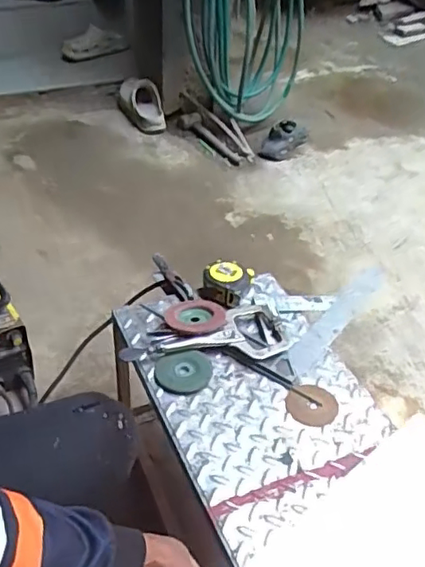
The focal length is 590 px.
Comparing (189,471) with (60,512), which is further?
(189,471)

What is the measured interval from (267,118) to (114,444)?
1.931 meters

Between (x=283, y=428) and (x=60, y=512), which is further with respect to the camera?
(x=283, y=428)

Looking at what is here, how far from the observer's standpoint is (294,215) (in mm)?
1806

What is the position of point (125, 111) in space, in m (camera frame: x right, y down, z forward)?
(-0.310, -0.606, 2.122)

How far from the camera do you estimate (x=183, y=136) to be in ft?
7.153

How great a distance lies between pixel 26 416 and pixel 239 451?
1.087ft

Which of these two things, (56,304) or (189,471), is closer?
(189,471)

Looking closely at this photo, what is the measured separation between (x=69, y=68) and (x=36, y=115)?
455mm

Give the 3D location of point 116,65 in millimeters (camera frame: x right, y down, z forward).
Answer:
(-408, -915, 2543)

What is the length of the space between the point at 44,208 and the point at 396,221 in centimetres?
106.2

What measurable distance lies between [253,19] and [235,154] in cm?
82.3

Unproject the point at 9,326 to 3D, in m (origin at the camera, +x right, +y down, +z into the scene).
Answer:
(-0.389, 0.083, 1.122)

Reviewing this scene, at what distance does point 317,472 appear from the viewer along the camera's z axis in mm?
765

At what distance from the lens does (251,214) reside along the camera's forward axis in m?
1.792

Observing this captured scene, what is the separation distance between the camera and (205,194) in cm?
184.6

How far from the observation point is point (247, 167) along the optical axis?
2.045 meters

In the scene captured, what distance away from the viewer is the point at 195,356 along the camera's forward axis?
89.6cm

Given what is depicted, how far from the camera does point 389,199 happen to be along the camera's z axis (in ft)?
6.487

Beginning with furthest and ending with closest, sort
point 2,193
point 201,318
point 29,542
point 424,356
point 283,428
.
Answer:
point 2,193
point 424,356
point 201,318
point 283,428
point 29,542

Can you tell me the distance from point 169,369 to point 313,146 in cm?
157.8

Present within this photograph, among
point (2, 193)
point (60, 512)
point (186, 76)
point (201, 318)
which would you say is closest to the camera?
point (60, 512)

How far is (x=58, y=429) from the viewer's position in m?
0.547
